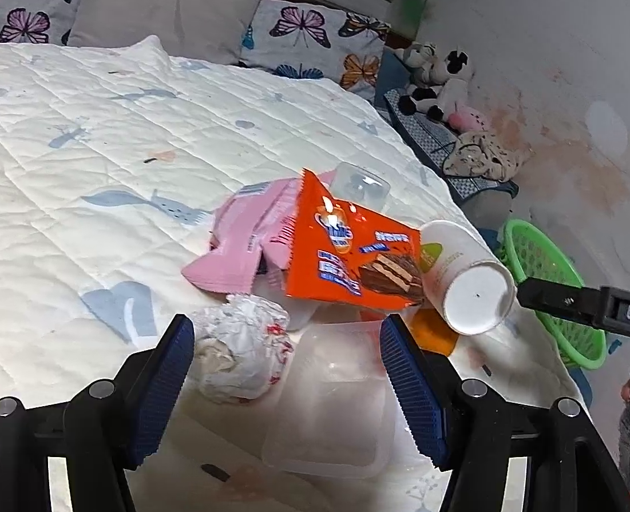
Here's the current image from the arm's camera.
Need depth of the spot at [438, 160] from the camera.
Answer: The depth is 46.8 inches.
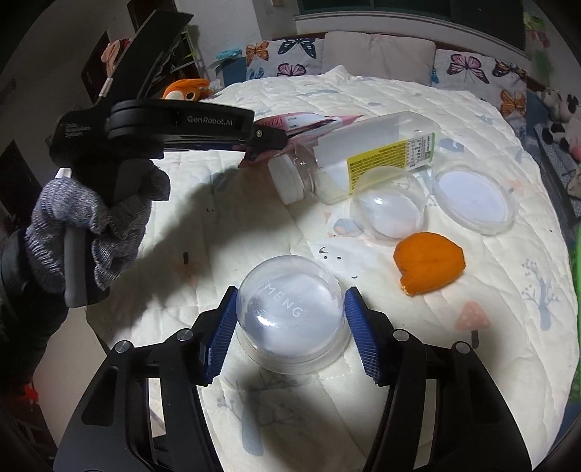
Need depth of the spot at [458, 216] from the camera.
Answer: The depth is 5.8 inches.
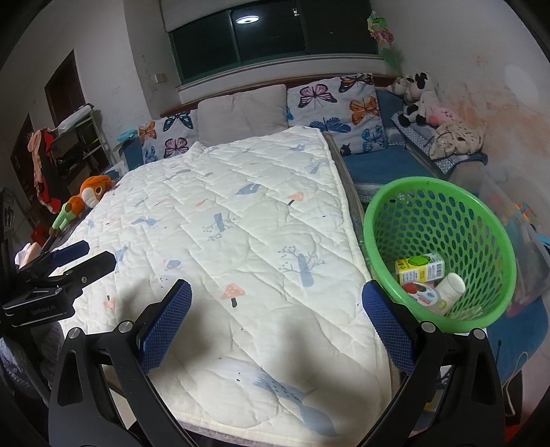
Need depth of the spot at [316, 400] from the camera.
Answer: The depth is 5.0 inches.
